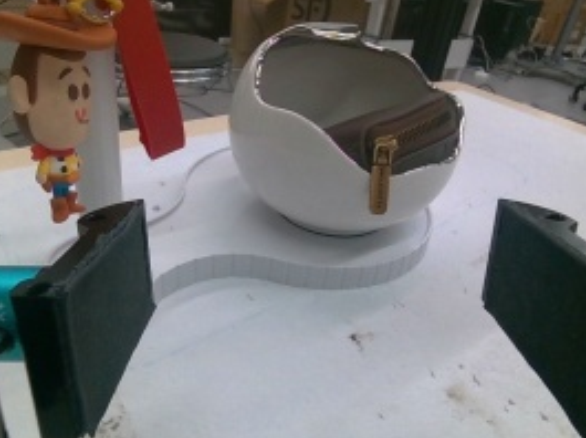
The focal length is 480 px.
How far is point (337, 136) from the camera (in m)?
0.233
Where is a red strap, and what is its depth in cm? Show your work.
Position in the image: (140, 49)
Opposite edges: (123, 62), (164, 52)
Size in pixels = sqrt((164 - 123)^2 + (62 - 52)^2) = 42 px
Real size ≈ 1.7 cm
Distance from the camera = focal length * real size / size in pixels = 480 * 1.7 / 42 = 19.4 cm
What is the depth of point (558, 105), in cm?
303.0
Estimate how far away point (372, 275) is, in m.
0.268
